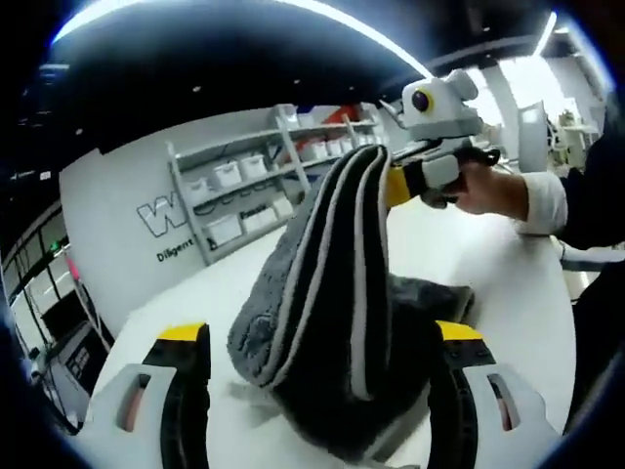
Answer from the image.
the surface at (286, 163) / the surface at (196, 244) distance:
1.89 meters
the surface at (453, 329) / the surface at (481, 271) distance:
0.16 meters
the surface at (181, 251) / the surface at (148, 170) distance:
1.17 meters
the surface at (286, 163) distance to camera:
3.25 meters
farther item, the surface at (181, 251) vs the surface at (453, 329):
the surface at (181, 251)
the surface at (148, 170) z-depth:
1.94 meters
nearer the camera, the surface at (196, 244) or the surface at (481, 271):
the surface at (481, 271)
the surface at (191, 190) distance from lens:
1.95 meters
